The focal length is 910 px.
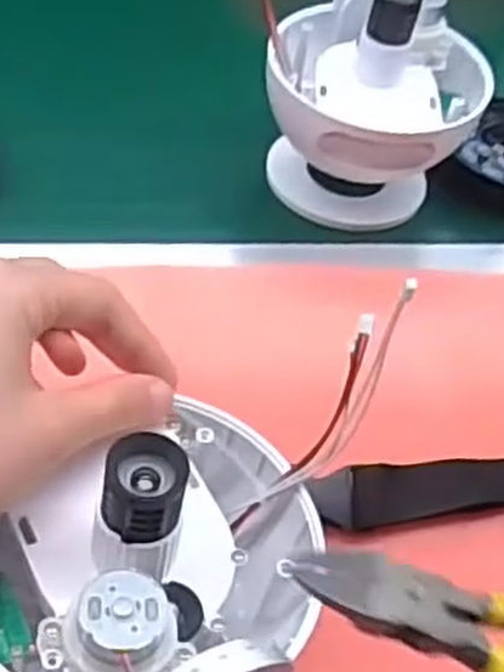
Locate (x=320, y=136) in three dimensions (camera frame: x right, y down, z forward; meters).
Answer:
(0.033, -0.101, 0.487)

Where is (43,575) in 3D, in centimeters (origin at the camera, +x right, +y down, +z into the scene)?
(-6.4, 7.3, 26.9)

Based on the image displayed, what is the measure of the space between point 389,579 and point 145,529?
69mm

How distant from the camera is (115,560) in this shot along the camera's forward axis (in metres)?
0.272

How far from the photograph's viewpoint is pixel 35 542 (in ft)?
0.907

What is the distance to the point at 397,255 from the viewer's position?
57.4 cm

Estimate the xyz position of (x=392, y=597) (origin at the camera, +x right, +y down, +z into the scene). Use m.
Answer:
(0.035, 0.065, 0.226)

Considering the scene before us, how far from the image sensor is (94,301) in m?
0.290

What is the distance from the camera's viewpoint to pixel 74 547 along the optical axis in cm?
27.7

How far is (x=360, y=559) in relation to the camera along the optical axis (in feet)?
0.758

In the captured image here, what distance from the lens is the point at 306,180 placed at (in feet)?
1.795

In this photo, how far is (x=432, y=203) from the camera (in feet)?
1.824

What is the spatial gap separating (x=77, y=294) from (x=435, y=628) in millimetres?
144

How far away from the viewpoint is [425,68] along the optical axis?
0.525m
